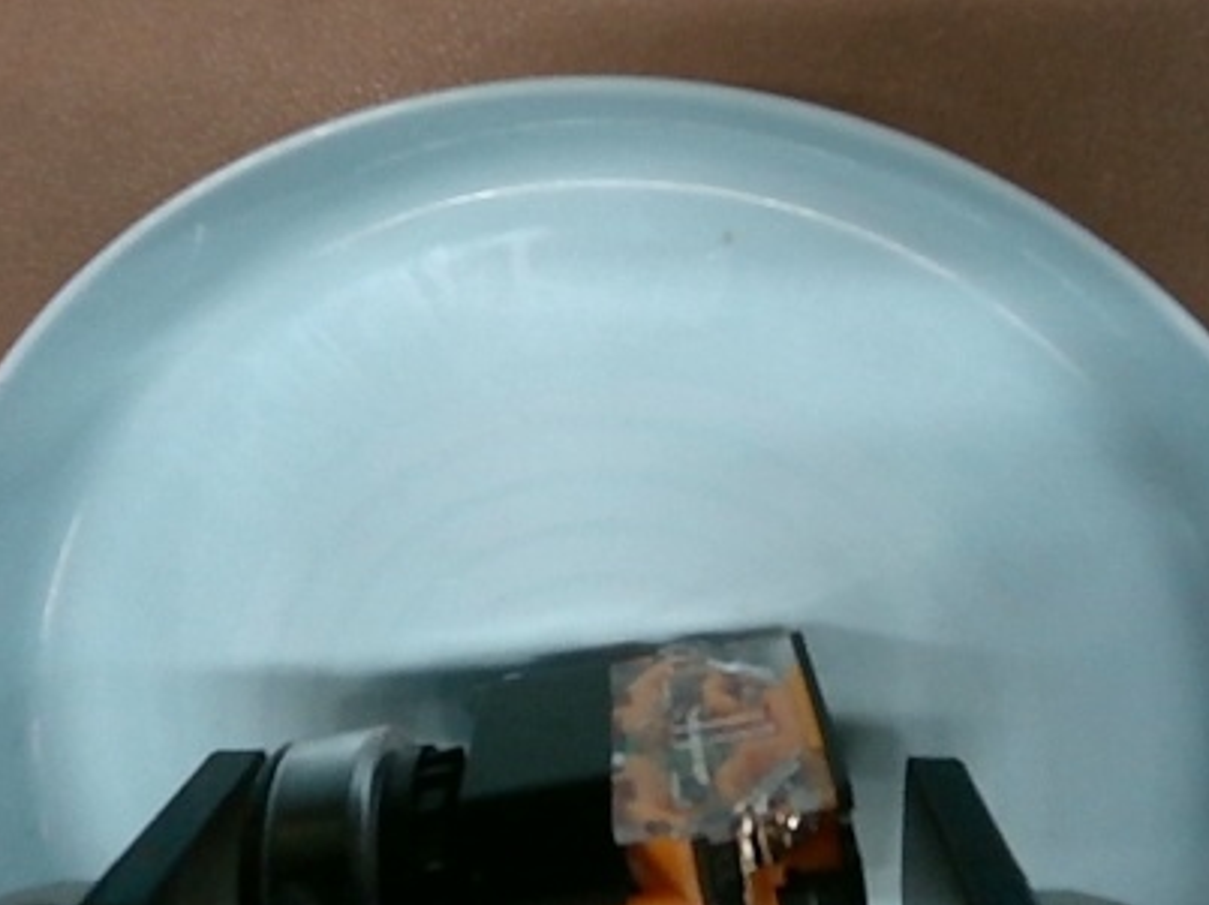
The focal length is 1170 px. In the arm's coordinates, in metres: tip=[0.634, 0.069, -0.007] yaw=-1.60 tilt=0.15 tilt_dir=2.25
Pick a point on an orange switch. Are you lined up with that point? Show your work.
Orange switch: at (651, 843)
Going straight down, the gripper lands at: (586, 829)
Offset right in the image: about 0.014 m
Offset up in the image: about 0.022 m
Image right, in the arm's axes = (cos(yaw), sin(yaw)) = (cos(-1.60), sin(-1.60)) = (-0.029, -1.000)
Image up, in the arm's axes = (-sin(yaw), cos(yaw)) = (1.000, -0.029)
Move = offset right * image right + offset up * image up = 0.014 * (-0.029, -1.000) + 0.022 * (1.000, -0.029) = (0.022, -0.015) m
New position = tip + move = (0.634, 0.069) + (0.022, -0.015) = (0.656, 0.054) m
Distance to move = sqrt(0.022^2 + (-0.015)^2) = 0.027 m
Lined up (within 0.02 m)? 0.027 >= 0.02, so no
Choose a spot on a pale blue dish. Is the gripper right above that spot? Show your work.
Pale blue dish: at (590, 347)
Going straight down, the gripper lands at: (586, 829)
Offset right in the image: about 0.004 m
Offset up in the image: about 0.070 m
Image right, in the arm's axes = (cos(yaw), sin(yaw)) = (cos(-1.60), sin(-1.60)) = (-0.029, -1.000)
Image up, in the arm's axes = (-sin(yaw), cos(yaw)) = (1.000, -0.029)
Move = offset right * image right + offset up * image up = 0.004 * (-0.029, -1.000) + 0.070 * (1.000, -0.029) = (0.070, -0.006) m
New position = tip + move = (0.634, 0.069) + (0.070, -0.006) = (0.704, 0.063) m
Distance to move = sqrt(0.070^2 + (-0.006)^2) = 0.070 m
Lined up (within 0.02 m)? 0.070 >= 0.02, so no
